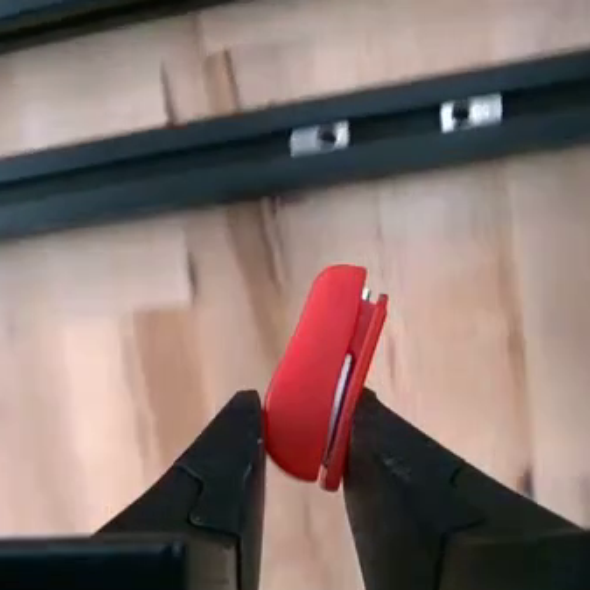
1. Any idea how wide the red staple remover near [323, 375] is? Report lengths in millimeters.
Probably around 15 millimeters.
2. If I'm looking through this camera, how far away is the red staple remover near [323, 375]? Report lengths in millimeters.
Looks like 99 millimeters.
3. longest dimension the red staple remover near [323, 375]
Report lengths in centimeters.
Roughly 4.0 centimeters.
